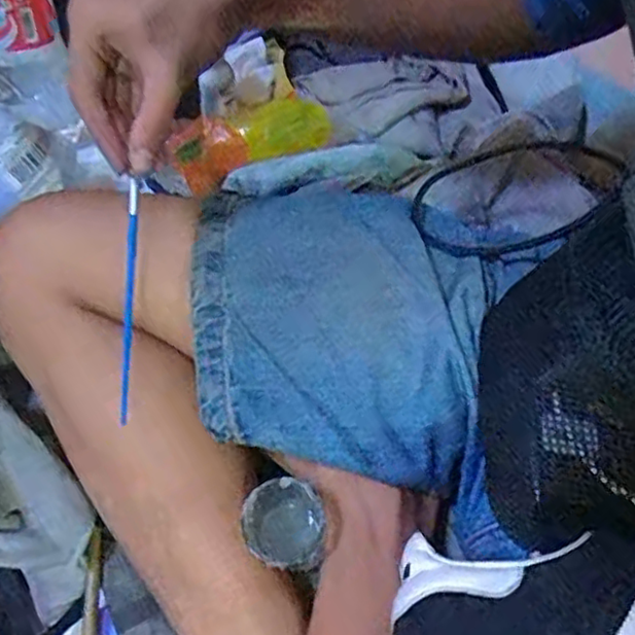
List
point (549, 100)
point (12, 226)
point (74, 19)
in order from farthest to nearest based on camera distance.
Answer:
point (549, 100) > point (12, 226) > point (74, 19)

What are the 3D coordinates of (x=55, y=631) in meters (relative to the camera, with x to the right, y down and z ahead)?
(-0.169, 0.203, 0.439)

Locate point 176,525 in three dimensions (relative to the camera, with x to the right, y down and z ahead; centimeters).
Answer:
(-8.7, 12.8, 41.8)

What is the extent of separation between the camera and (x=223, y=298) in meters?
0.450

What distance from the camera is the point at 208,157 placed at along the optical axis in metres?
0.630

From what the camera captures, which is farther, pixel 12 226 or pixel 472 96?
pixel 472 96

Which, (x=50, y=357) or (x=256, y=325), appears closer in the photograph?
(x=256, y=325)

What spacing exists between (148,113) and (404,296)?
194 millimetres

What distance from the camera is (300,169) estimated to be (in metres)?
0.647

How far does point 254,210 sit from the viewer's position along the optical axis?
0.491m

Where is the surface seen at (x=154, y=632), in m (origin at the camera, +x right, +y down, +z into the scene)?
(-0.105, 0.204, 0.440)

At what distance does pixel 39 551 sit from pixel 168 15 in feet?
1.169

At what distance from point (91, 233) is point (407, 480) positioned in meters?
0.282

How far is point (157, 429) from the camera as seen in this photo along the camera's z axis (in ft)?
1.456

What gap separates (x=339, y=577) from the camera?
402 millimetres

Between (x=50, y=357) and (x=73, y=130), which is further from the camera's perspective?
(x=73, y=130)

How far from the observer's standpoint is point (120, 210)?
497 millimetres

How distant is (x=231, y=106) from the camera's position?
0.777 m

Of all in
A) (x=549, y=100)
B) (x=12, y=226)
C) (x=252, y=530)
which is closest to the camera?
(x=252, y=530)

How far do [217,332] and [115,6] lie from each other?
0.199 meters

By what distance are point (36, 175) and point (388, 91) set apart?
39.7 cm

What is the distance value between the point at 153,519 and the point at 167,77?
0.264 meters

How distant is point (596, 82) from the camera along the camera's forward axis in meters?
0.724
